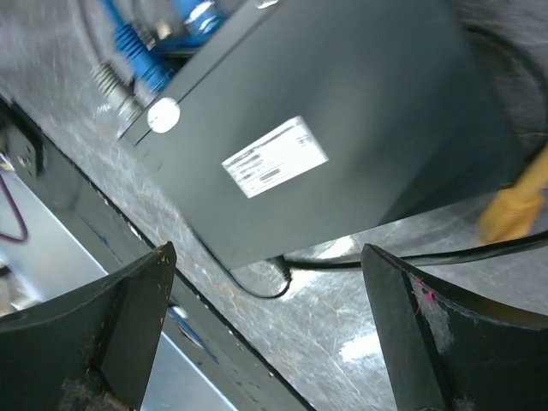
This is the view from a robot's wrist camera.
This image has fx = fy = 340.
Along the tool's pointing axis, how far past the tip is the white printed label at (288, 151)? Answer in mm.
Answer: roughly 27 mm
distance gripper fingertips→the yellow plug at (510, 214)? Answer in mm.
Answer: roughly 95 mm
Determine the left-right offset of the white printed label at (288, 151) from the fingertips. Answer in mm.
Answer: 9 mm to the right
